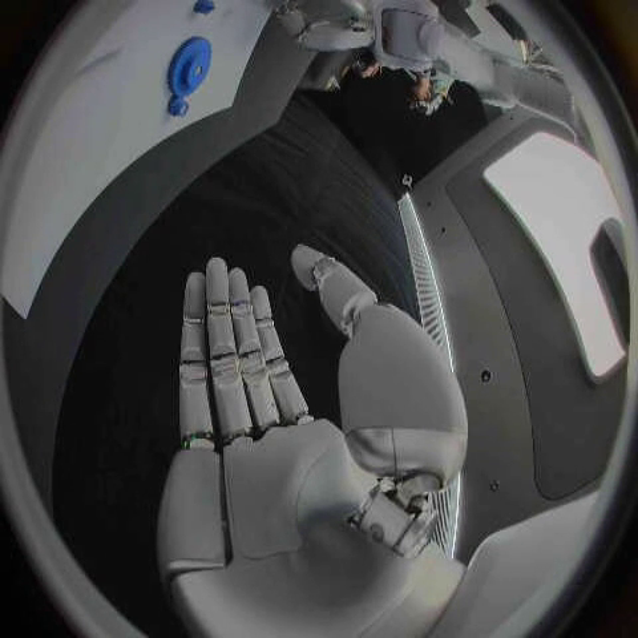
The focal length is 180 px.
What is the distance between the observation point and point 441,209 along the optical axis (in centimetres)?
197.1

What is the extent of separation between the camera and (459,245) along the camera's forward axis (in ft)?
5.333

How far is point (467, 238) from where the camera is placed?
1538 mm

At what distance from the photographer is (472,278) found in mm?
1403

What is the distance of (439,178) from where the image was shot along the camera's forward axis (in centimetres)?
212.1

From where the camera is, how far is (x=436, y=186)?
2.136 metres
